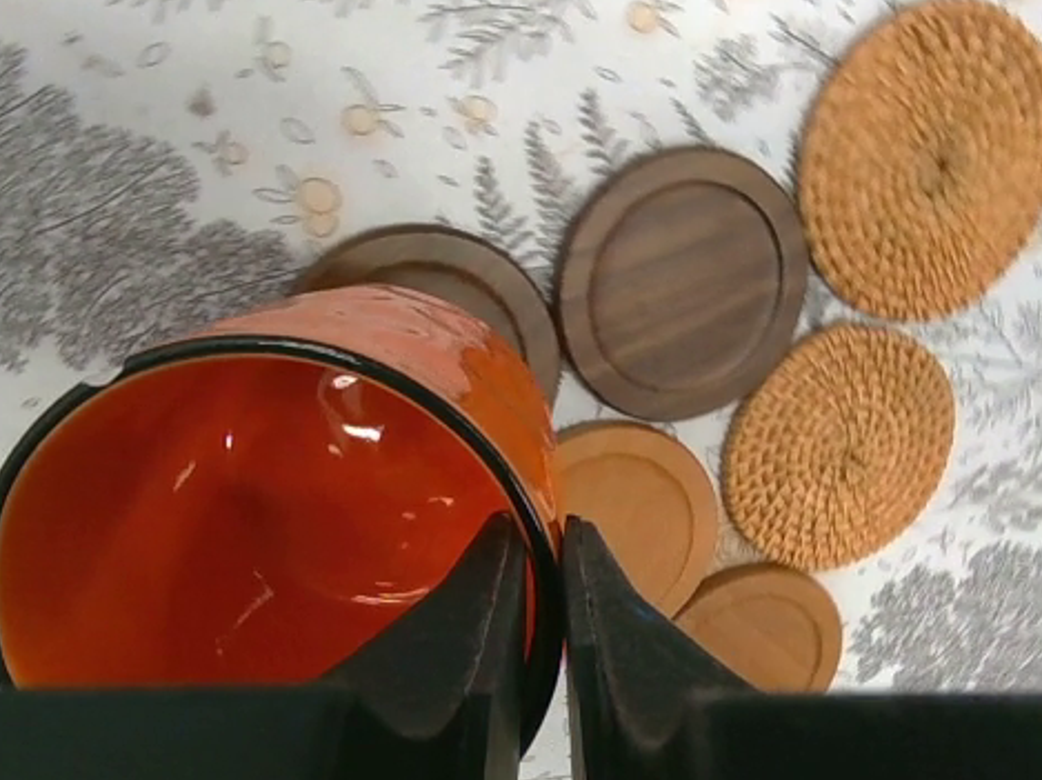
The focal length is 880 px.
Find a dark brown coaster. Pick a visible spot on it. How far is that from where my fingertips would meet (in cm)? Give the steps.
Where the fingertips would meet: pixel (545, 538), depth: about 14.9 cm
Dark brown coaster: pixel (683, 285), depth: about 28.2 cm
Forward = object depth - fingertip depth = 28.2 - 14.9 = 13.3 cm
Right of the fingertips: about 4.3 cm
Down from the fingertips: about -6.5 cm
Total distance = sqrt(forward^2 + right^2 + down^2) = sqrt(13.3^2 + 4.3^2 + (-6.5)^2) = 15.4 cm
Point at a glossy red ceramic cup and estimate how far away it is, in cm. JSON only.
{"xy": [223, 514], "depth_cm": 18.2}
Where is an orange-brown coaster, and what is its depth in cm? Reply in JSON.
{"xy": [632, 481], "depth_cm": 30.1}
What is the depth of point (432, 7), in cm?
23.6
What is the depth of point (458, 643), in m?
0.09
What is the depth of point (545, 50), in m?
0.25
